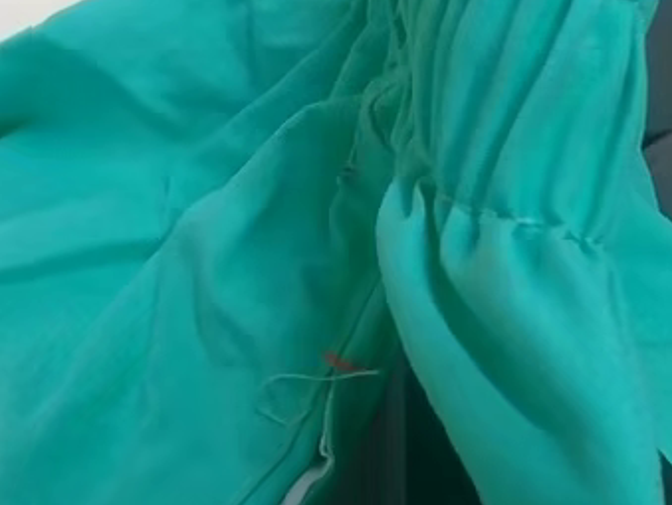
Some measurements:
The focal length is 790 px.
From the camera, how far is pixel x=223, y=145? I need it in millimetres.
144

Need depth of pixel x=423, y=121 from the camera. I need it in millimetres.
71

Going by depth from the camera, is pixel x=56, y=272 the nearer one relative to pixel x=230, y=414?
no

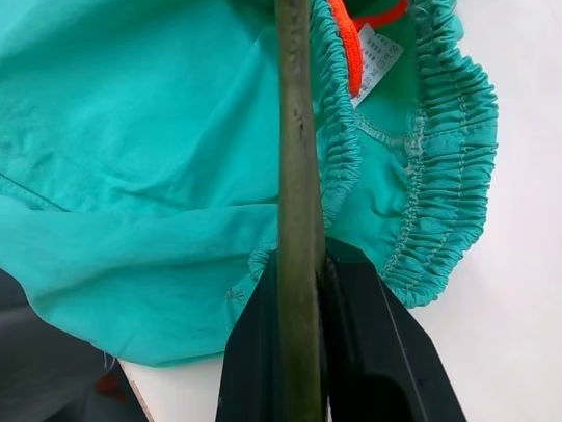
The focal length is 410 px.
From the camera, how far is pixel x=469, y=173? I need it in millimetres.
113

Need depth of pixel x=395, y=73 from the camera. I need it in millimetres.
138

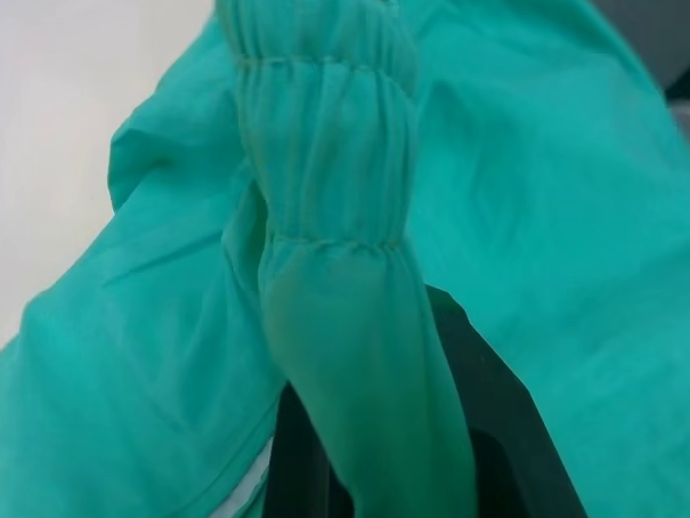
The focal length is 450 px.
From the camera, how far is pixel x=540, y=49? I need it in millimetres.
162

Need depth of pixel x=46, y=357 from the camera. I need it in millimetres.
124

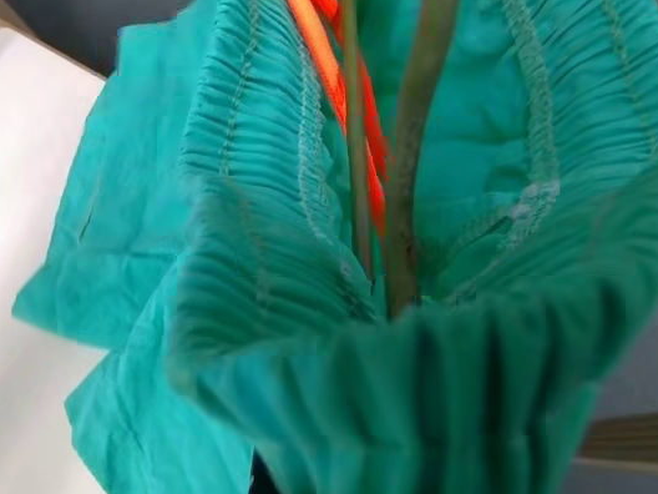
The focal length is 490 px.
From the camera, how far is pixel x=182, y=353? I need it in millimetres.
76

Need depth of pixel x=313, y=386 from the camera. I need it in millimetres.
62

